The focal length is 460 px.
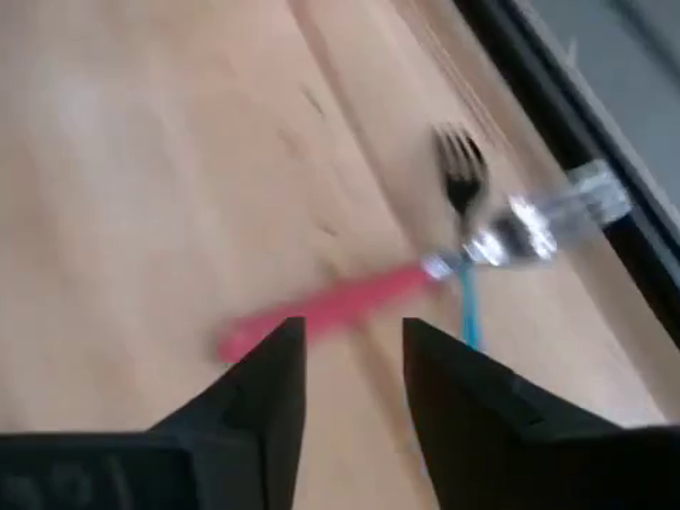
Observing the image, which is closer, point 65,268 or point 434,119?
point 65,268

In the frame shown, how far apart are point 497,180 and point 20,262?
0.760ft

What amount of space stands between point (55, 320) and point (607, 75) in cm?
174.0

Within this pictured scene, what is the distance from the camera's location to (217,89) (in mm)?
239

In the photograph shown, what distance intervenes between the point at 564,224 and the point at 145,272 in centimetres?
19.8

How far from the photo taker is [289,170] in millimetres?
228

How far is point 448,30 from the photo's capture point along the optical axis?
27.4 centimetres

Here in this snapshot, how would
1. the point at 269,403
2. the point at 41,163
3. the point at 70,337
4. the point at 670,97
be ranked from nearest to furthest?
the point at 269,403
the point at 70,337
the point at 41,163
the point at 670,97

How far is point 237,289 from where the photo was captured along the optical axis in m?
0.204

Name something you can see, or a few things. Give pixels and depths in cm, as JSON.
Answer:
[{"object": "red fork", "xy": [343, 303], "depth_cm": 20.0}]

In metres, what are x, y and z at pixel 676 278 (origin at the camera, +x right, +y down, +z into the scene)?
(0.155, 0.011, 0.219)

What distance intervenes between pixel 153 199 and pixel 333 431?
0.437 feet

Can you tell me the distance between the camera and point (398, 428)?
19.3 centimetres

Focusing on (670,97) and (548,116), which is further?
(670,97)

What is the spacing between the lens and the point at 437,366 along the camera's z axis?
8.2 centimetres

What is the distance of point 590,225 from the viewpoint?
0.227 meters

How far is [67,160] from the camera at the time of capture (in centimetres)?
21.4

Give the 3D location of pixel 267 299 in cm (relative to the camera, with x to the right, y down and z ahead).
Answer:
(-3.3, 2.0, 20.4)
